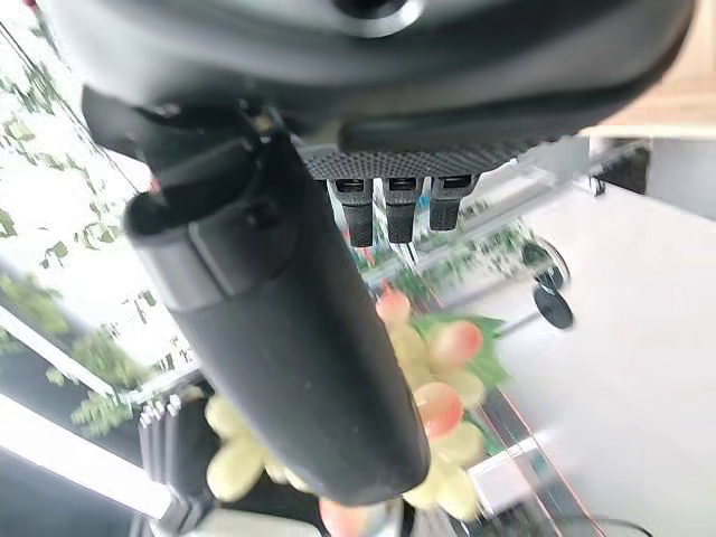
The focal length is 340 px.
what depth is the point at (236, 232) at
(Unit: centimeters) Approx. 6.0 cm
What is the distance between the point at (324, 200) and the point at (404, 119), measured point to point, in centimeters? Approx. 2.3 cm
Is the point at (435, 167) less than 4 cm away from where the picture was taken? No
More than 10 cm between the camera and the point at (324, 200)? No
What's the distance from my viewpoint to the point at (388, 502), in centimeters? Approx. 21.9 cm
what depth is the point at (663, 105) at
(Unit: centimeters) Approx. 32.0 cm
